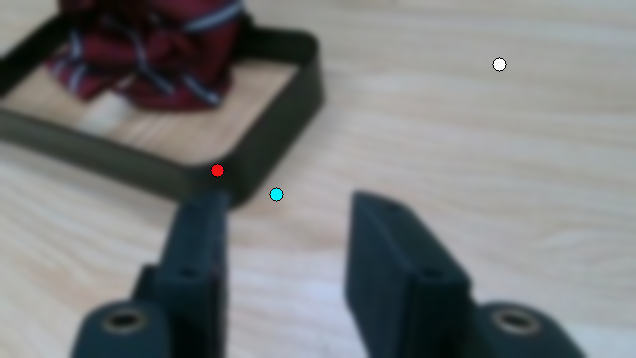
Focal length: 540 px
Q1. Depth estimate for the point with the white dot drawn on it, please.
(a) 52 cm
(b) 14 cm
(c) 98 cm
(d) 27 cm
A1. d

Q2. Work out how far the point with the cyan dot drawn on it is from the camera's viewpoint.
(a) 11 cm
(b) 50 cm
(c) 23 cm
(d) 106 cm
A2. c

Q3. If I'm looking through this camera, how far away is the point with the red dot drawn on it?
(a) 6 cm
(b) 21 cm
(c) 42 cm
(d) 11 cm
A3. b

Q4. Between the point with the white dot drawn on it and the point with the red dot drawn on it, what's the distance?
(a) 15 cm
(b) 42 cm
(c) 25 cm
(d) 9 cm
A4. a

